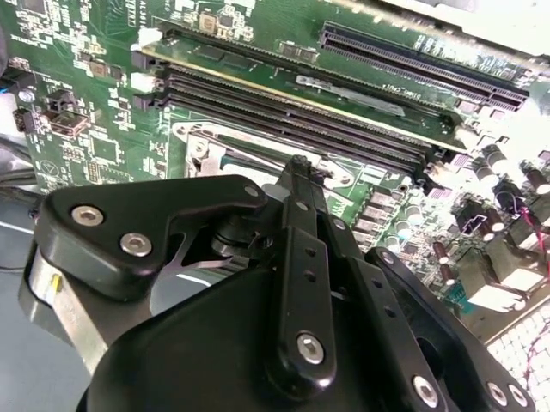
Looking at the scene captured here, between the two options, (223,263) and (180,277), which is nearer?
(223,263)

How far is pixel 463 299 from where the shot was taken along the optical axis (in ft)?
0.736

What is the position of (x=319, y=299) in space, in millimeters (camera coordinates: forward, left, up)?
(75, -10, -21)

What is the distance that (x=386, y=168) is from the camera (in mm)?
176

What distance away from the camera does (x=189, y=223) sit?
0.092 metres

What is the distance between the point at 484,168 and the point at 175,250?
158 millimetres

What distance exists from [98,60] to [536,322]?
263 mm

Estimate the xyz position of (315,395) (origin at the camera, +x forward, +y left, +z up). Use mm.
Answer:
(61, -8, -35)

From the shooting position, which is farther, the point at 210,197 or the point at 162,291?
the point at 162,291

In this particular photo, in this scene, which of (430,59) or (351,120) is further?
(351,120)

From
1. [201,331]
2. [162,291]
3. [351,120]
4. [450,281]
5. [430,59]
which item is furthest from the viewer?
[162,291]

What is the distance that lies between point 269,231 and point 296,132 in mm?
75

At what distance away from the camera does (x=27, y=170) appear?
0.239m

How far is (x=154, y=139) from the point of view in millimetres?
192

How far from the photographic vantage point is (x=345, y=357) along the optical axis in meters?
0.073

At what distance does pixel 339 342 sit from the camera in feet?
0.251

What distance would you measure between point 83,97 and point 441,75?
0.177 m

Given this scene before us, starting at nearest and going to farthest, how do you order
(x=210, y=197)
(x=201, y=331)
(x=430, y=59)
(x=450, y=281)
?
(x=201, y=331) → (x=210, y=197) → (x=430, y=59) → (x=450, y=281)

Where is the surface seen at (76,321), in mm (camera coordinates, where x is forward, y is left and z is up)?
(68, 40, -24)

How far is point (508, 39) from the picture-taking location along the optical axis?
0.077 m

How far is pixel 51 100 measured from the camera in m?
0.175

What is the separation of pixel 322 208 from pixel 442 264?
130 mm
